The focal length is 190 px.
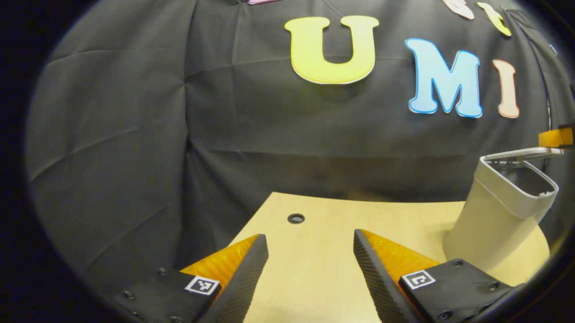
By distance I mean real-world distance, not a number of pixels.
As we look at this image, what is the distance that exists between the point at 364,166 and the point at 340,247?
443 mm

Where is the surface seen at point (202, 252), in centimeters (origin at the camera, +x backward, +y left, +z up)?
(-129.3, 71.6, -86.1)

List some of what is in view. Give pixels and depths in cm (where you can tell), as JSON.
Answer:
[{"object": "desk", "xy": [312, 289], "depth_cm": 41.6}, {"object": "bin", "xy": [492, 213]}]

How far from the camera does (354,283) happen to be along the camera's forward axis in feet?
1.35

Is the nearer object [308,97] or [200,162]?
[308,97]

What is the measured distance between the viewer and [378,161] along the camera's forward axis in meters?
0.80

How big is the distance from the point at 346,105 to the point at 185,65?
3.426ft

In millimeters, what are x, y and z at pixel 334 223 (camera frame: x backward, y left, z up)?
(-697, -182, -281)

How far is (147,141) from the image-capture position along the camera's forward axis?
0.83 meters

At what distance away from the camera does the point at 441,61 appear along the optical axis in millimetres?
514

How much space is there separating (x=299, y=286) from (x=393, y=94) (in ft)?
2.89

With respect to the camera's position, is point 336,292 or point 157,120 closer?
point 336,292

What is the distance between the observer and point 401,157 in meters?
0.76

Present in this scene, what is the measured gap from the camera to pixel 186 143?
1.13 meters

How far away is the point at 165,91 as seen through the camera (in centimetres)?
87.6

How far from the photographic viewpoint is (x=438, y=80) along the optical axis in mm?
561

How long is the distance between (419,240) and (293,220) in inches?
20.03

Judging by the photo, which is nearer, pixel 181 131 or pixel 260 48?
pixel 260 48
